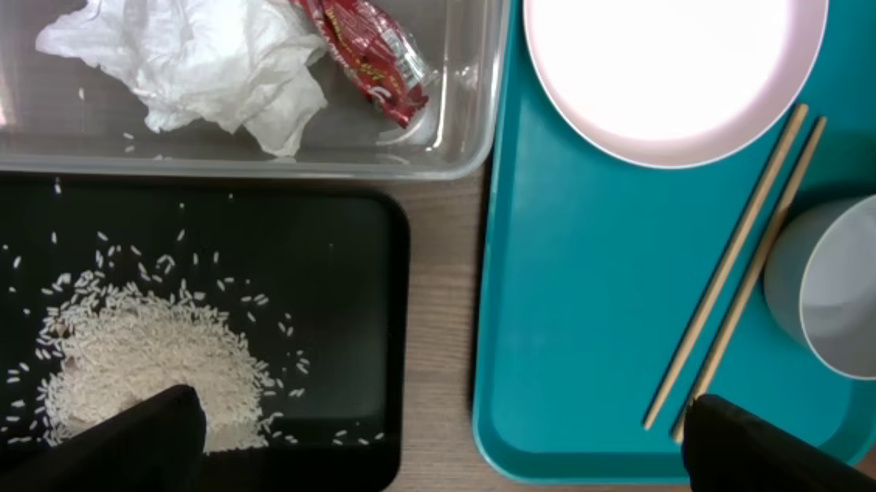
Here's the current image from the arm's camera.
Input: Is the fingertip distance to the black tray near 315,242 shorter than 17 centimeters?
A) Yes
B) No
Output: B
Input: What lateral and vertical jog brings the TCP onto the line toward the white napkin near 188,27?
A) right: 12.3 centimeters and up: 5.7 centimeters
B) left: 12.3 centimeters and down: 5.7 centimeters
C) right: 12.3 centimeters and down: 5.7 centimeters
D) left: 12.3 centimeters and up: 5.7 centimeters
Output: D
Input: Would a move to the left bring the gripper in line with the red wrapper?
A) No
B) Yes
Output: B
Input: Camera distance of the white napkin near 188,27?
A) 54.3 centimeters
B) 36.0 centimeters
C) 23.9 centimeters
D) 82.0 centimeters
Output: C
